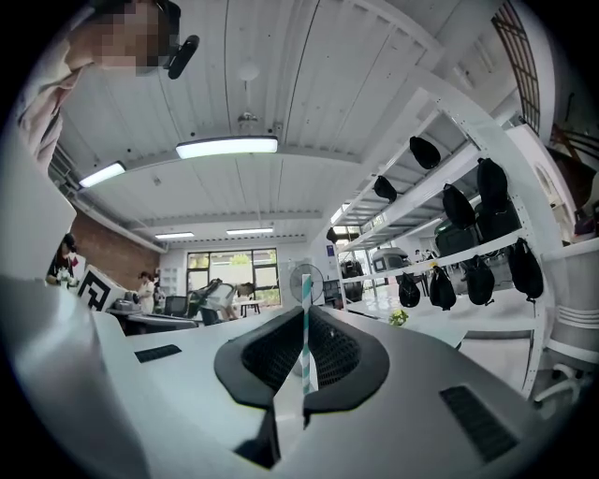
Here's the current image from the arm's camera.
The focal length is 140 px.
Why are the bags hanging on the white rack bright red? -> They aren't red; they're black.
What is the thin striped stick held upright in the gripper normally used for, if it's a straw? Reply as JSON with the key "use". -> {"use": "drinking liquids"}
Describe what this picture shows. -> A fisheye view from a gripper shows a bright indoor workspace with long ceiling lights, a white shelving rack hung with black bags, a few people, and a striped straw-like stick between the dark gripper jaws.
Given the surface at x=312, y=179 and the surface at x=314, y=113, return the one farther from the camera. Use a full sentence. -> In terms of distance to the camera, between the surface at x=312, y=179 and the surface at x=314, y=113 the larger belongs to the surface at x=312, y=179.
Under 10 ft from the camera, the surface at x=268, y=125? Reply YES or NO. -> YES
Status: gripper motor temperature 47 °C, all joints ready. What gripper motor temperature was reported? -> The reported gripper motor temperature is 47 °C.
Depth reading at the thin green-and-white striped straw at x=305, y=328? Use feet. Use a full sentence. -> Measured from the camera, the thin green-and-white striped straw at x=305, y=328 is 0.3 ft away.
